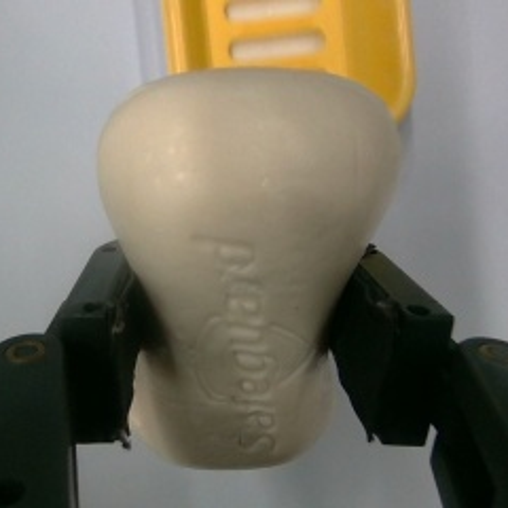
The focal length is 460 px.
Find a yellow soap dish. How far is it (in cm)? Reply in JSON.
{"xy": [346, 37], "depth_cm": 20.0}
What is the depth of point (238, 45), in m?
0.20
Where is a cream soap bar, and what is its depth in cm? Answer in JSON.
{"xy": [248, 153], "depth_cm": 6.0}
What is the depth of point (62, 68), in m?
0.21
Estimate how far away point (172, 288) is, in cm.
7.0
